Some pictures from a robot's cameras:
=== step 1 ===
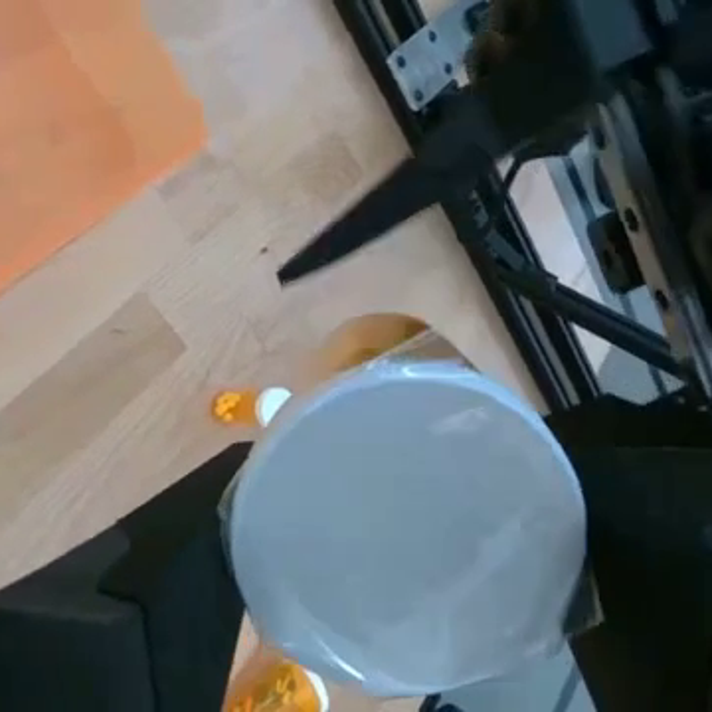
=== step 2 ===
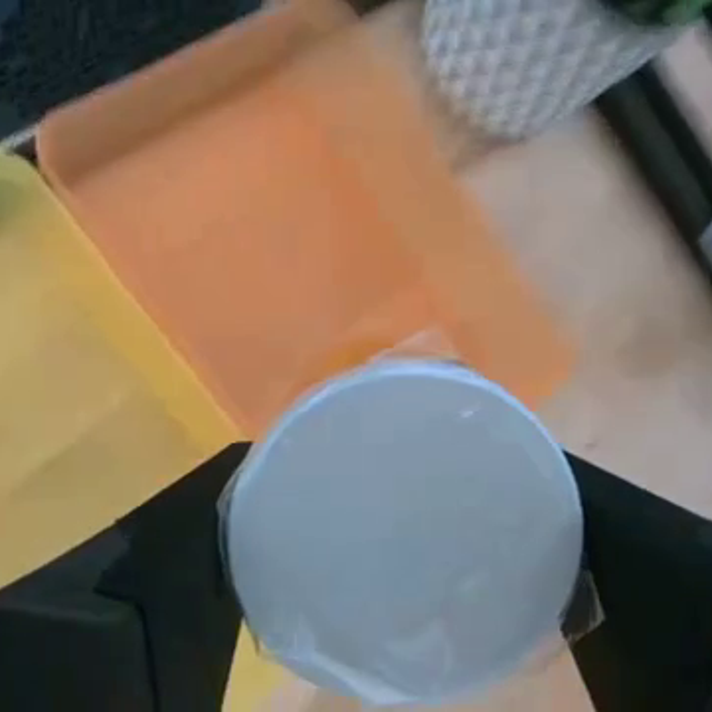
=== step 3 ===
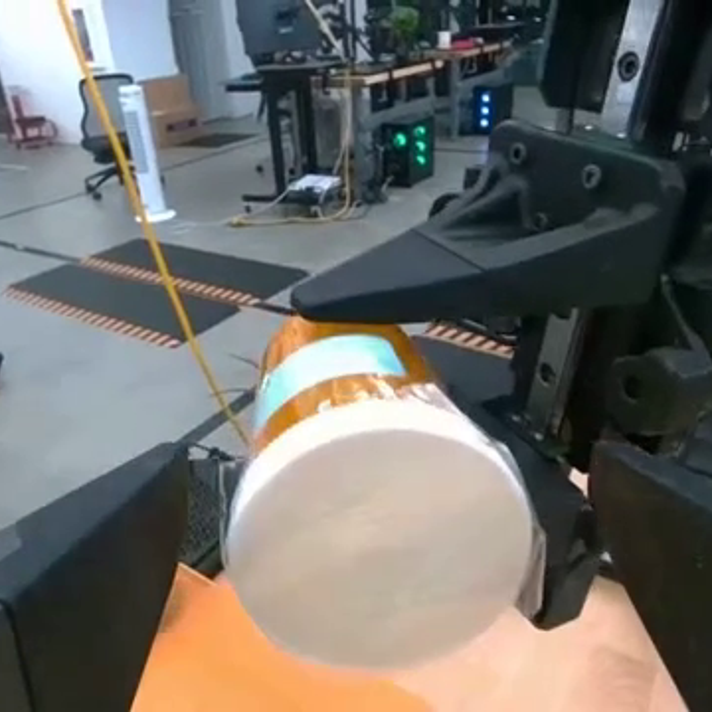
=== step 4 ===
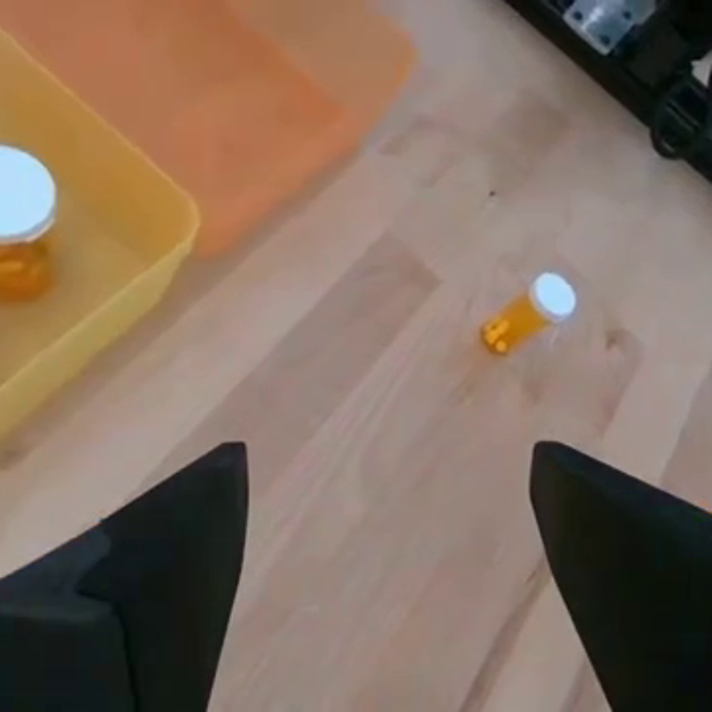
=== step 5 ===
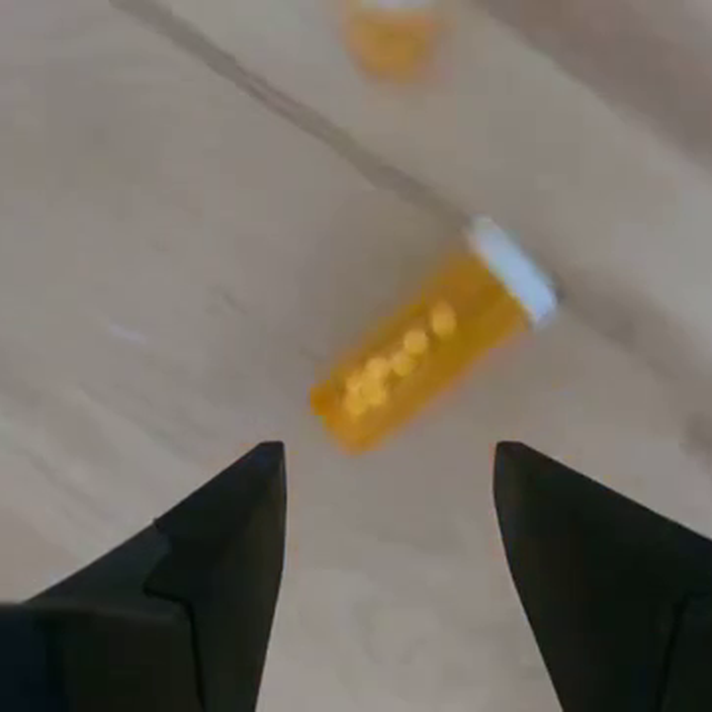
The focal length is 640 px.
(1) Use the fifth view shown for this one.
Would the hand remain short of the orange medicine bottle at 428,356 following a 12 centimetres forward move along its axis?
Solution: no
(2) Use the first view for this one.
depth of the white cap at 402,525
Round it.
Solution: Maybe 8 centimetres.
